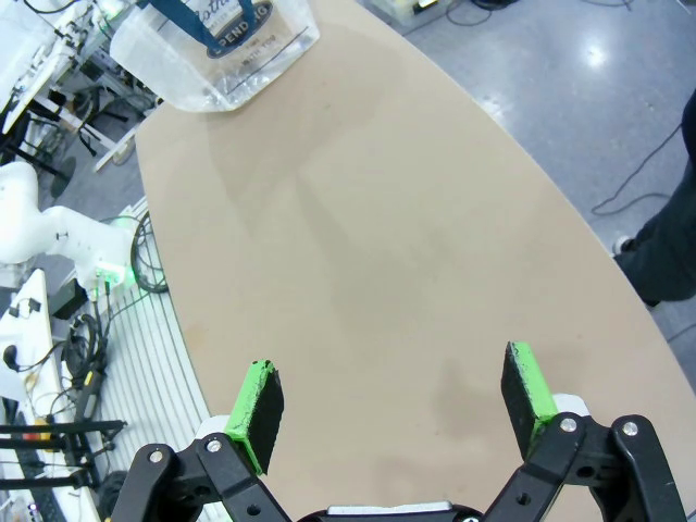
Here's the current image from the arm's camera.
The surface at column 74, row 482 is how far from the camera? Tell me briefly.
Roughly 65.9 cm.
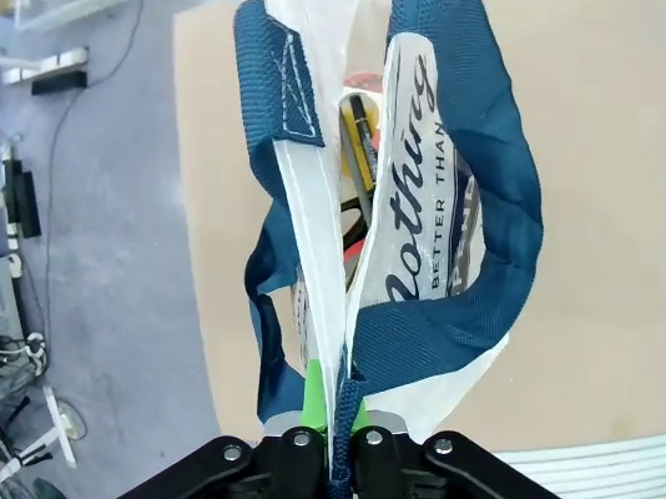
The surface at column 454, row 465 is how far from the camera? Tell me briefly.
Roughly 9.3 cm.
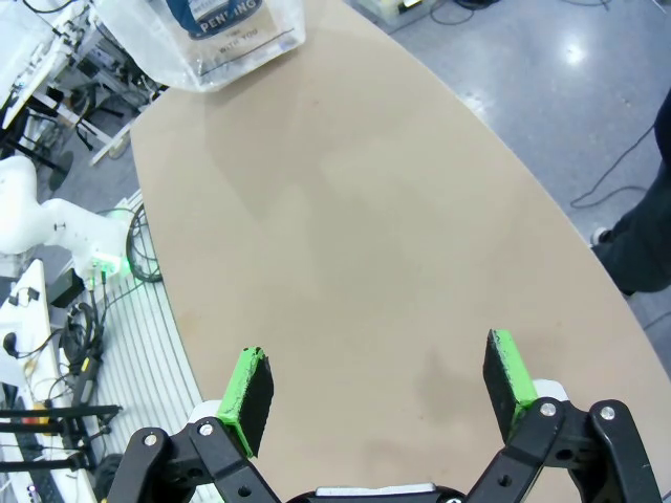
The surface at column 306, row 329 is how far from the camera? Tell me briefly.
Roughly 53.3 cm.
